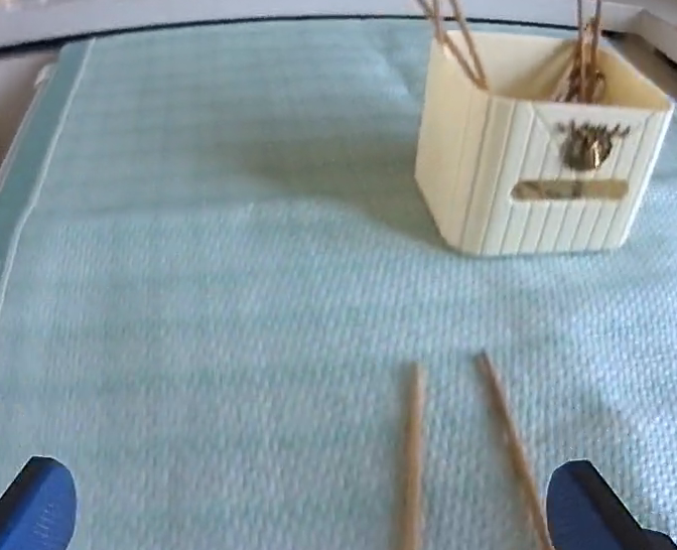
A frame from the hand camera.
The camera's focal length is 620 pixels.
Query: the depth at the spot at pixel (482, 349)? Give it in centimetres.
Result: 37.8
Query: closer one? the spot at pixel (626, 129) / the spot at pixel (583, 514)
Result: spot at pixel (583, 514)
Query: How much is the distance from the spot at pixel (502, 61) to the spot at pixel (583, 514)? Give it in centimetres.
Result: 43.8
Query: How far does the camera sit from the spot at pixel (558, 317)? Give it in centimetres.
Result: 39.7
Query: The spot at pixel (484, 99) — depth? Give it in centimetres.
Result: 37.0
